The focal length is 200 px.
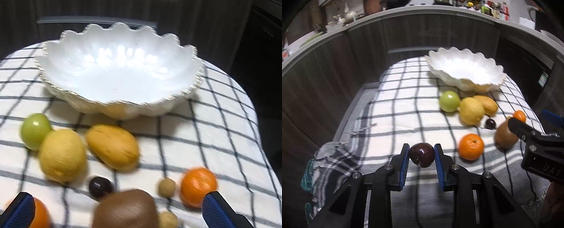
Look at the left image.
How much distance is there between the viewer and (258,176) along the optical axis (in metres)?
0.257

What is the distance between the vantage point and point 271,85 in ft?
1.955

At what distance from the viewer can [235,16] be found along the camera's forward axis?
0.790 metres

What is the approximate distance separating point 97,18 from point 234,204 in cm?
90.3

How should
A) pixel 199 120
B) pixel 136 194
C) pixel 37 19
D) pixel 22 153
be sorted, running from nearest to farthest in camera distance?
1. pixel 136 194
2. pixel 22 153
3. pixel 199 120
4. pixel 37 19

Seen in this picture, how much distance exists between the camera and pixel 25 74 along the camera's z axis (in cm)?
36.8

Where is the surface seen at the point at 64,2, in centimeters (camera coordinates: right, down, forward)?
(-33.7, -53.2, 79.8)

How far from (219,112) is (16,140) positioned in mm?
339

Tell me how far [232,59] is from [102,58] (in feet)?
2.490

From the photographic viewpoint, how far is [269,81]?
611 millimetres

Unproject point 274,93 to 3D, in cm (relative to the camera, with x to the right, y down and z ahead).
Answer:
(45.1, -7.8, 57.9)

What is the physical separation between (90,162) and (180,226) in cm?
13.3

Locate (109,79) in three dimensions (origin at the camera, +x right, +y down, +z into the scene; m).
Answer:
(-0.057, -0.064, 0.371)

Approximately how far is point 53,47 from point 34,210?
1.082 feet

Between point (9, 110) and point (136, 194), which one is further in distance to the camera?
point (9, 110)

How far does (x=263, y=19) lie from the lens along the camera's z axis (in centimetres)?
63.0

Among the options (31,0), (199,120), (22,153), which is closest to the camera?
(22,153)

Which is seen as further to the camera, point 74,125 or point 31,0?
point 31,0

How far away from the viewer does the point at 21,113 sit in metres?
0.287

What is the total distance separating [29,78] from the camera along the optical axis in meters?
0.361

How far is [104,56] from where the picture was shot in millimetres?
425

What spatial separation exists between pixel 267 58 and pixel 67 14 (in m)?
0.874
